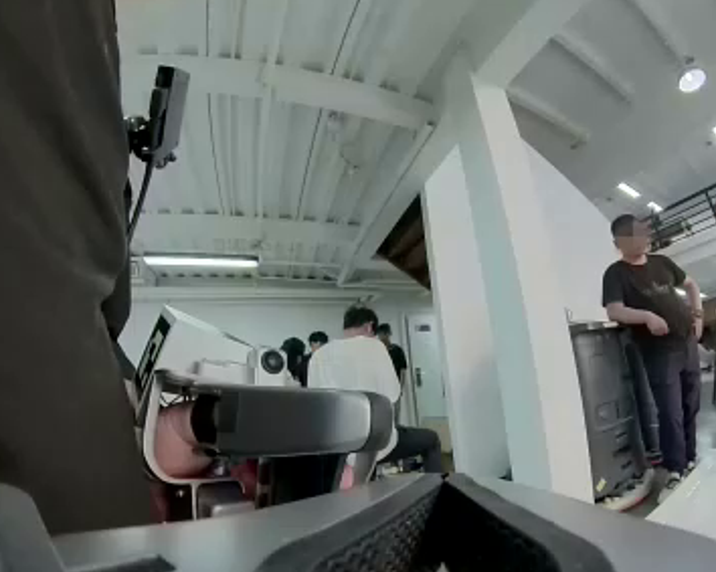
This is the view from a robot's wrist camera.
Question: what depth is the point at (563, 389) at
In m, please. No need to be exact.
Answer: About 0.91 m.

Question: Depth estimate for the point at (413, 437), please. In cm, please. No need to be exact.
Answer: About 165 cm.

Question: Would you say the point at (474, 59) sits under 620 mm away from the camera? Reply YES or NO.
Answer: NO.

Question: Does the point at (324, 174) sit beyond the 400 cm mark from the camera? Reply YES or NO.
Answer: NO.

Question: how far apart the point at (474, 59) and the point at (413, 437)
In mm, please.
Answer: About 2186 mm.

